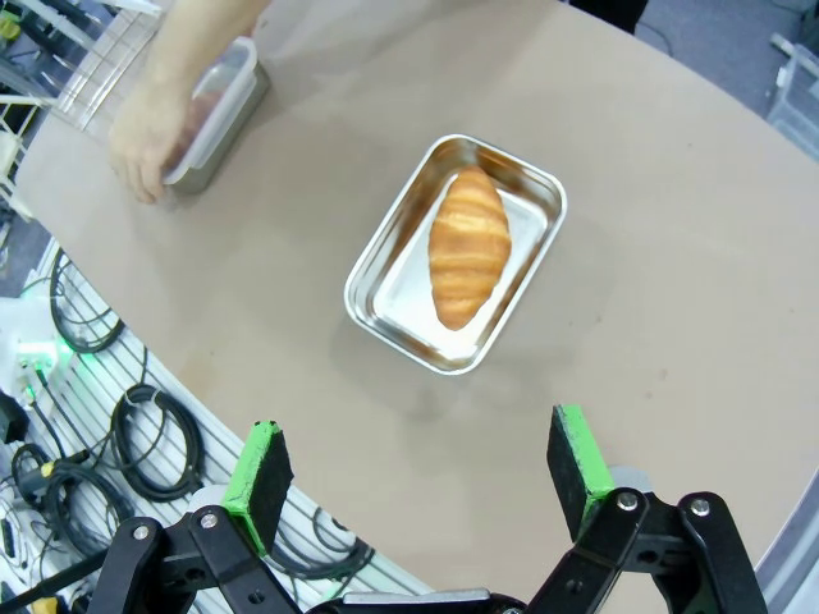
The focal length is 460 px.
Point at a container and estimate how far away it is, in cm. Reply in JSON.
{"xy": [388, 291], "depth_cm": 43.0}
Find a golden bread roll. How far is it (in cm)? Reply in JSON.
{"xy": [470, 243], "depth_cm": 37.2}
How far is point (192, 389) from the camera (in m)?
0.463
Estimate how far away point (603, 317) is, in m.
0.393
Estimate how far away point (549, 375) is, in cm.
39.7
